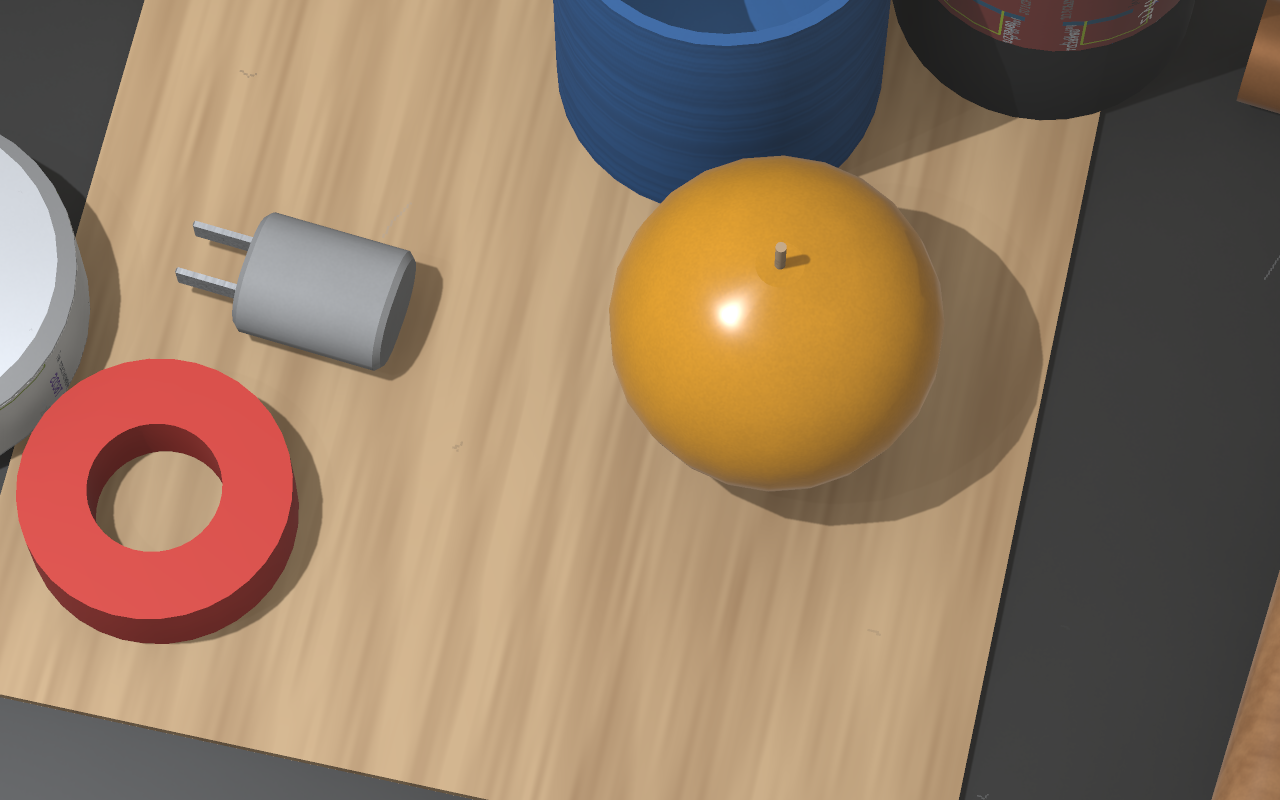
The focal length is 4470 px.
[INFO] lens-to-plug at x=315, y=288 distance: 106 cm.
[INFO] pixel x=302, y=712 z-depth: 105 cm.
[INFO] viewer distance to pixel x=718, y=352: 101 cm.
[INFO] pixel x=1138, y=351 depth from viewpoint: 108 cm.
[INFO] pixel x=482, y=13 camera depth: 111 cm.
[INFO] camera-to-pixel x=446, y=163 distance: 110 cm.
